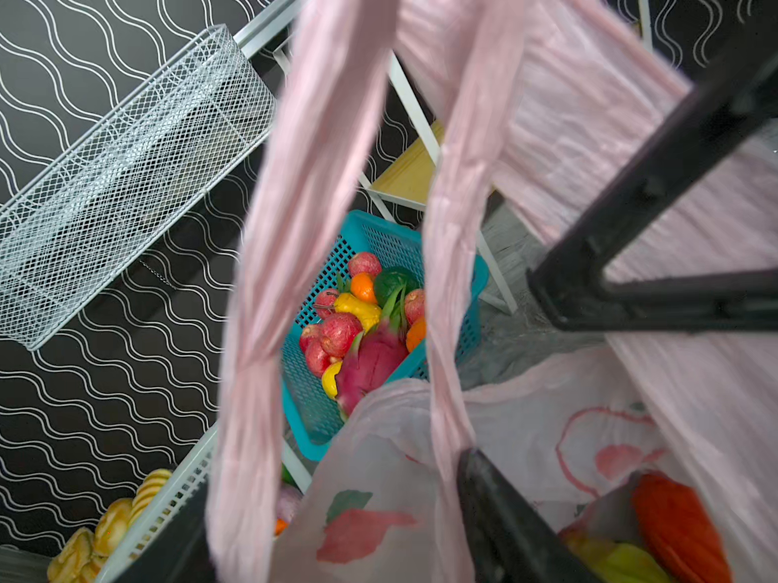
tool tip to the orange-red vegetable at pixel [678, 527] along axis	48 millimetres.
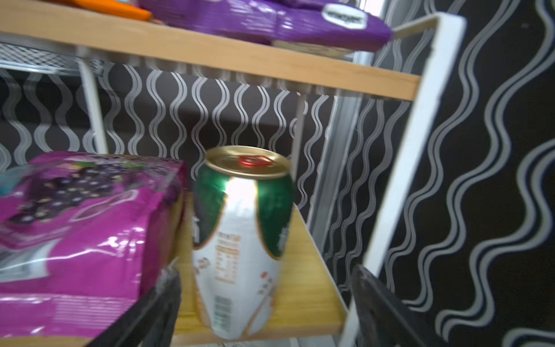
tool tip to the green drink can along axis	16 millimetres.
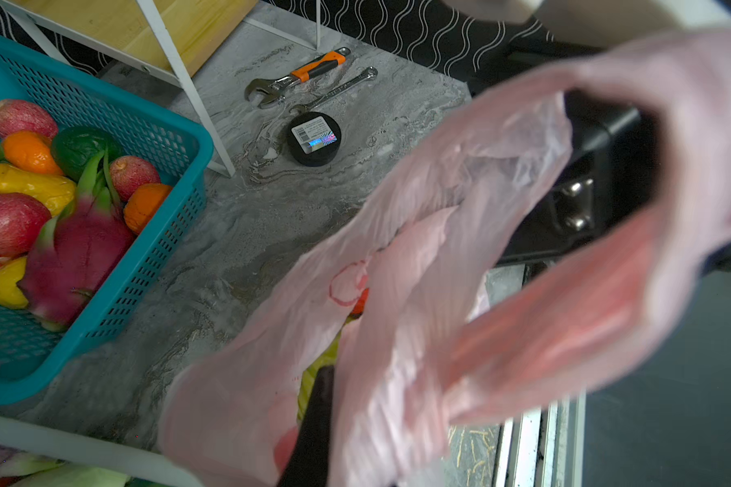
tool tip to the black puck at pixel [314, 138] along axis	356 millimetres.
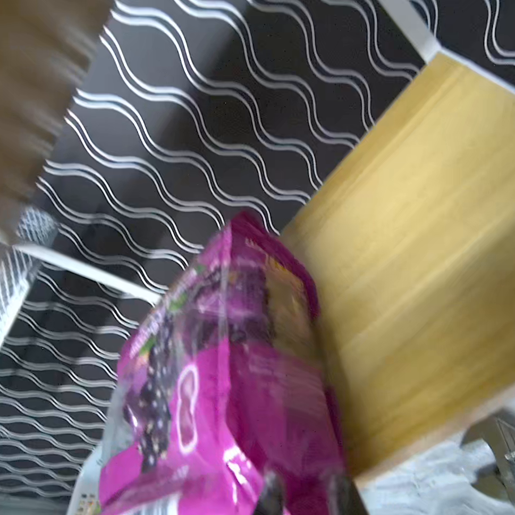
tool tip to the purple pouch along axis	49 millimetres.
